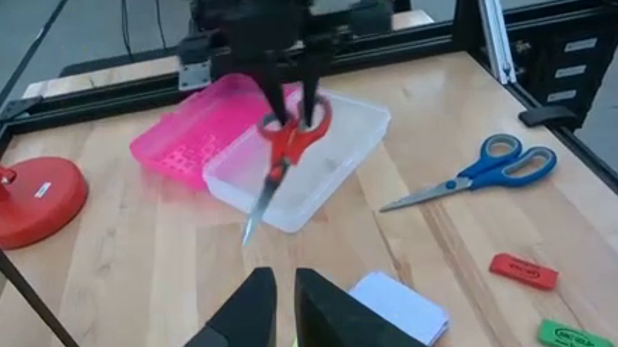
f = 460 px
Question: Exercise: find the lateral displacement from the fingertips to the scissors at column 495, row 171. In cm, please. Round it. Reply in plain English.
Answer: The lateral move that lines the hand up with the scissors at column 495, row 171 is 25cm right.

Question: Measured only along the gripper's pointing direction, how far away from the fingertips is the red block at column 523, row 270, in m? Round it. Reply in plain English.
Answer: Along the tool axis, the red block at column 523, row 270 sits beyond the tool tip by 0.25m.

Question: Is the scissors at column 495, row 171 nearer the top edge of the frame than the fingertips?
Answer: Yes.

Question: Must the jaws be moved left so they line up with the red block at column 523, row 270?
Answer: no

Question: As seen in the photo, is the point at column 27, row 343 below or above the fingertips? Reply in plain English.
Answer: The point at column 27, row 343 appears below the fingertips in the photo.

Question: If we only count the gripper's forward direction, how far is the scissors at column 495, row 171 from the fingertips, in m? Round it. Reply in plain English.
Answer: The forward distance from the fingertips along the gripper's pointing direction to the scissors at column 495, row 171 is 0.36m.

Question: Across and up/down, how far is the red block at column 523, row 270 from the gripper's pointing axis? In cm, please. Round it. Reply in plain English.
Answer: The alignment correction needed for the red block at column 523, row 270 in the gripper's frame is 23cm right and 12cm down.

